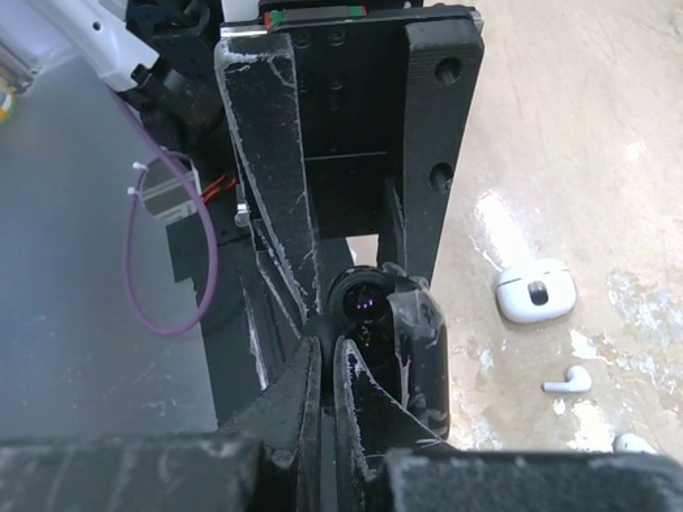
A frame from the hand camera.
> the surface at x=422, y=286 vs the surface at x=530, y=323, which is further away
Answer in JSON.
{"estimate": "surface at x=530, y=323"}
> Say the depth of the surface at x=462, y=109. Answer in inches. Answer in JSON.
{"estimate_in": 6}
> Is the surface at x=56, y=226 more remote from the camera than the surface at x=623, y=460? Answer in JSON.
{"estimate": true}
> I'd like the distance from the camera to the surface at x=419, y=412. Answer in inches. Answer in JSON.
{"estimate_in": 6}
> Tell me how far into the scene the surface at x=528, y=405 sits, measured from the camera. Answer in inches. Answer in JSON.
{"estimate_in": 14}
